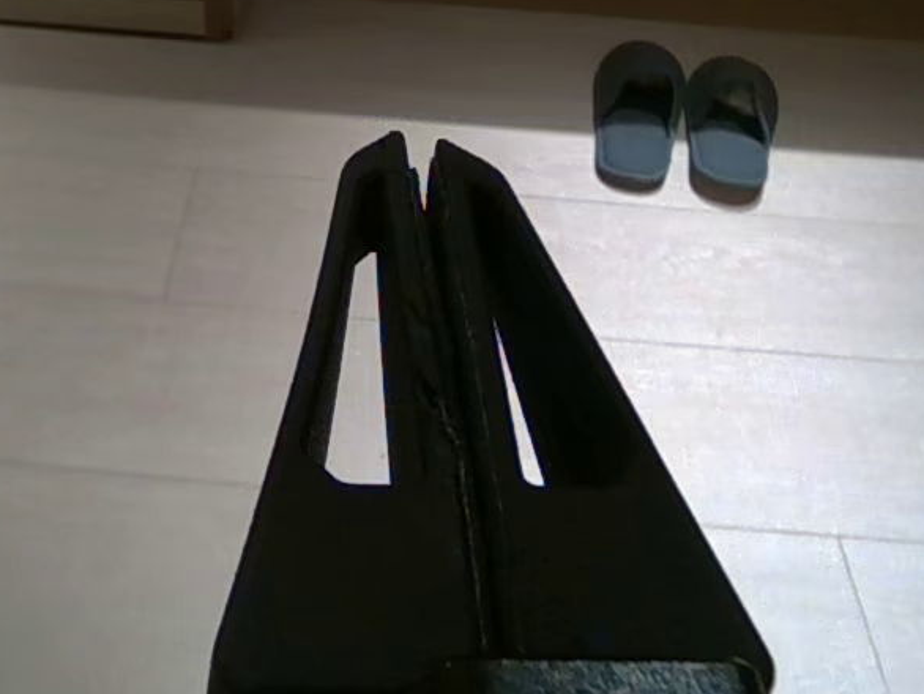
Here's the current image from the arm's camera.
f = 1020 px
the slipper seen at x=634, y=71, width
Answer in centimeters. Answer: About 10.1 cm
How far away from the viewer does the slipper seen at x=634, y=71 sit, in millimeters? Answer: About 1231 mm
